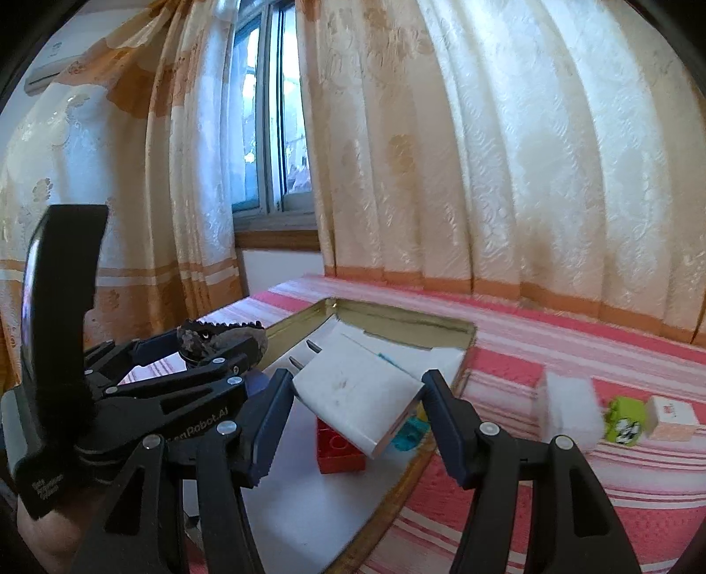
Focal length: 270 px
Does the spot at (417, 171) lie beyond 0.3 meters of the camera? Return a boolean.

true

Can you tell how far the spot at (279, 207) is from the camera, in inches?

33.3 inches

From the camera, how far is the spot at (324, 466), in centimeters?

15.8 centimeters

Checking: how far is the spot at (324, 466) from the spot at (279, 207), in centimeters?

84.8 centimeters

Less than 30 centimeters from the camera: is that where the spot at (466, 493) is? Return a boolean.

true

